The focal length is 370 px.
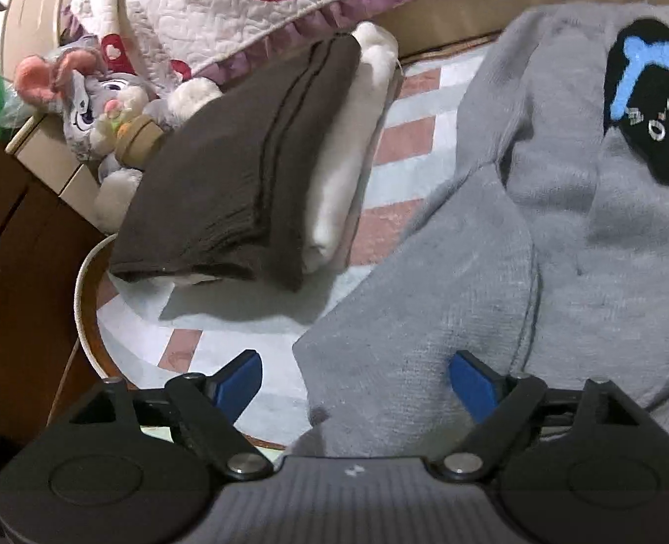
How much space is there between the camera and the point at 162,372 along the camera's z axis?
40.1 cm

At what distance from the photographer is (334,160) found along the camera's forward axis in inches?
13.75

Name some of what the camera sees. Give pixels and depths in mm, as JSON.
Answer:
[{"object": "checked pink-and-grey mat", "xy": [398, 137], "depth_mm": 405}]

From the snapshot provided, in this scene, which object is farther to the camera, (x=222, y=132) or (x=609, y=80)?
(x=222, y=132)

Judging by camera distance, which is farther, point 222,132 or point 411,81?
point 411,81

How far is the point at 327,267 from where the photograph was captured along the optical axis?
0.34 m

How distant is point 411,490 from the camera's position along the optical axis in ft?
0.18

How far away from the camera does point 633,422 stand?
6.1 centimetres

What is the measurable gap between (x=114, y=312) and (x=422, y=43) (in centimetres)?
61.9

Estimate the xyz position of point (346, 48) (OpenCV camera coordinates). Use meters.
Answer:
(0.011, -0.269, 0.391)

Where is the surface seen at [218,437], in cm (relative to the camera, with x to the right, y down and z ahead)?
(-2.5, 3.5, 7.1)

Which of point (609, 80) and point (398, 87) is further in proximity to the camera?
point (398, 87)

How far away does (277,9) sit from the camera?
0.51 meters

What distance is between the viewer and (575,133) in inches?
9.90

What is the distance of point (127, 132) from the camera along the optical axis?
53.0 cm

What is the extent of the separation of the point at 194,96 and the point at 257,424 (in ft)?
1.75

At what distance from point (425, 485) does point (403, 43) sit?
613 millimetres

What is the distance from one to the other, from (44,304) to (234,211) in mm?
363
